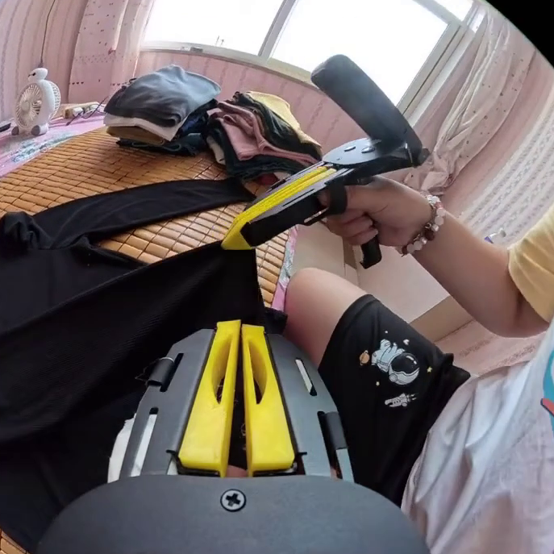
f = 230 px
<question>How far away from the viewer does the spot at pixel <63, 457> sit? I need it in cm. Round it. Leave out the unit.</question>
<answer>12</answer>
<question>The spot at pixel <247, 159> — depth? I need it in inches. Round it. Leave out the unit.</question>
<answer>23</answer>
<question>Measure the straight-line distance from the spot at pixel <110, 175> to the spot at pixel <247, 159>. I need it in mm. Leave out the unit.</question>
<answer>365</answer>
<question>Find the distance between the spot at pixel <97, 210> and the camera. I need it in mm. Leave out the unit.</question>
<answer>364</answer>
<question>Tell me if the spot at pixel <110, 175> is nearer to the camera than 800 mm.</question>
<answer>Yes.</answer>
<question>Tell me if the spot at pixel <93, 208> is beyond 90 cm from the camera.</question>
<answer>No.</answer>
